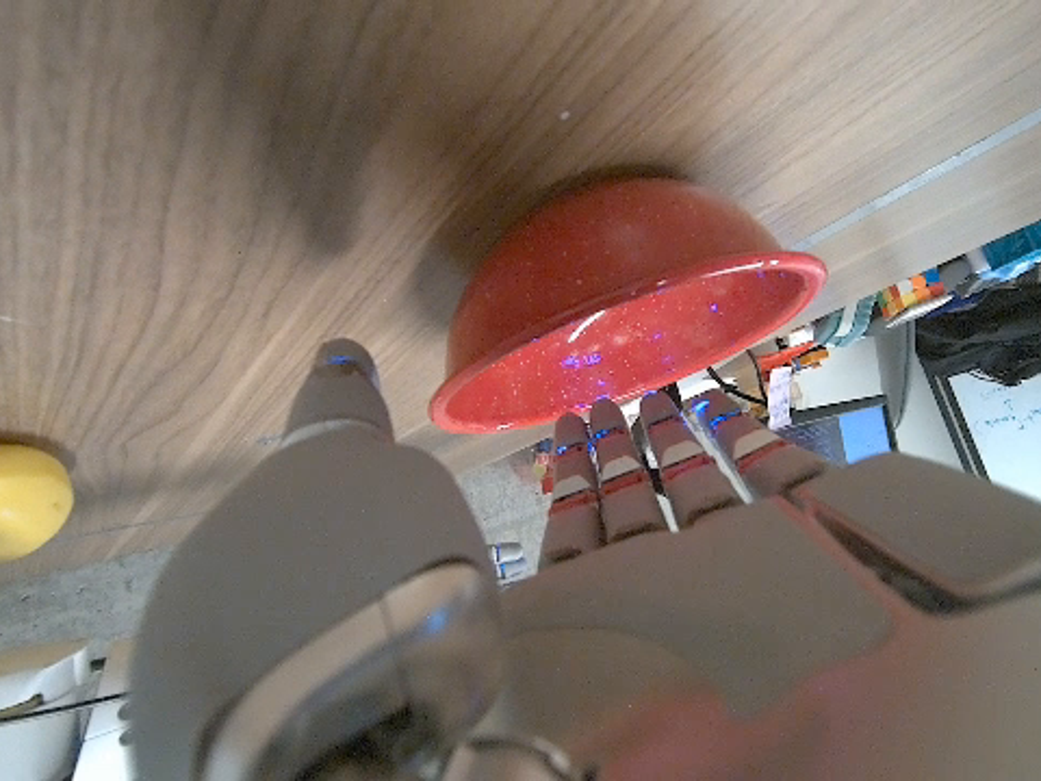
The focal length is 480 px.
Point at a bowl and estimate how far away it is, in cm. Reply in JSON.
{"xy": [638, 280], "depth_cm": 13.0}
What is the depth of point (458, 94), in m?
0.121
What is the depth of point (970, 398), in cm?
154.6
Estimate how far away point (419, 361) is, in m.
0.286
